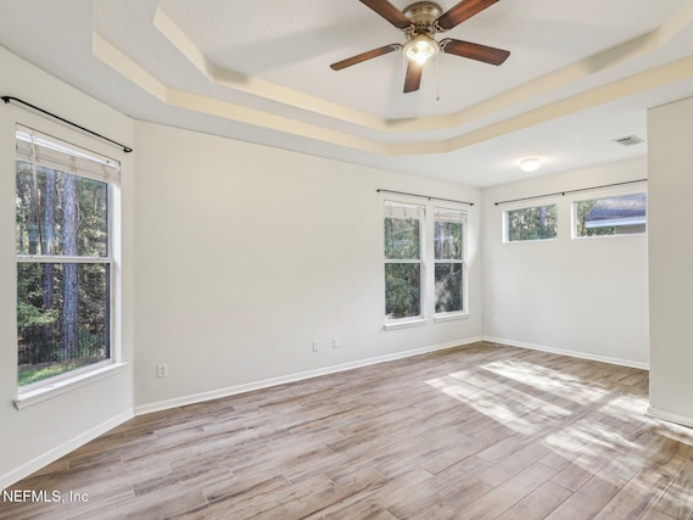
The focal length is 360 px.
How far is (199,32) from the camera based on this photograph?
239cm

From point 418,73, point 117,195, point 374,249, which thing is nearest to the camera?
point 418,73

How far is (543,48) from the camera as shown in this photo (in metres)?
2.60

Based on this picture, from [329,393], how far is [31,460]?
2.30 m

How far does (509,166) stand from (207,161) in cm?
376

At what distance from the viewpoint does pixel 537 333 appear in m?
5.51

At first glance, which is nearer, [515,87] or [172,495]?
[172,495]

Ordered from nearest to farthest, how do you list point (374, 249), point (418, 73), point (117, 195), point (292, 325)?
point (418, 73)
point (117, 195)
point (292, 325)
point (374, 249)

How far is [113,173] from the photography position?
2.97 metres

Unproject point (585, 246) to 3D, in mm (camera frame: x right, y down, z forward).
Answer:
(3267, -185, 5001)

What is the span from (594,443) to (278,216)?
11.2 ft

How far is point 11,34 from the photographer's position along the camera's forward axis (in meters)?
2.03

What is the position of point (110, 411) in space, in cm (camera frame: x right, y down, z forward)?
(-189, 121, 289)

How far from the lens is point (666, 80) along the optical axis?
2675mm

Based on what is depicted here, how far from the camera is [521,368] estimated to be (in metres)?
4.52

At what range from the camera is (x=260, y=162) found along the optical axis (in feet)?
12.7

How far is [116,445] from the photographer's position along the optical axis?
8.60ft

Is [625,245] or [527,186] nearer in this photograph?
[625,245]

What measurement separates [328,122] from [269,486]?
312cm

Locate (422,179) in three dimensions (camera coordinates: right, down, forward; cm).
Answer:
(112, -120, 541)

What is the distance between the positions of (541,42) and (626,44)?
62 centimetres

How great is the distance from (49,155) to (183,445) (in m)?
2.24

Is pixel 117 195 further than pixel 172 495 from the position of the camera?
Yes
